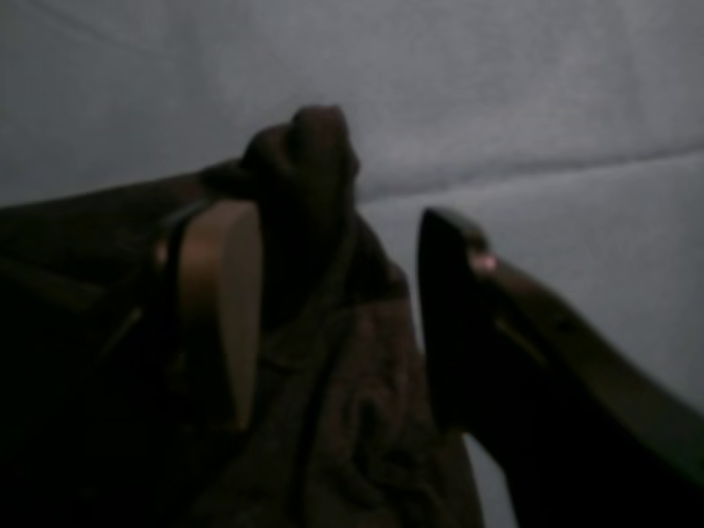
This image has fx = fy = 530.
I want the depth gap: how far behind pixel (127, 244) is pixel (323, 61)? Answer: about 4.2 centimeters
Along the optical axis, what's the offset from pixel (476, 491) to pixel (622, 267)? Answer: about 3.6 centimeters
Checking: how far is pixel (397, 16) from my camera right now? Answer: about 26.4 centimeters
Give me the range from the camera to pixel (44, 140). Answer: about 24.0 centimeters
camera to pixel (312, 89) distance pls Answer: about 25.3 centimeters
What is the direct line distance between pixel (44, 140) and pixel (127, 244)? Answer: about 7.4 centimeters
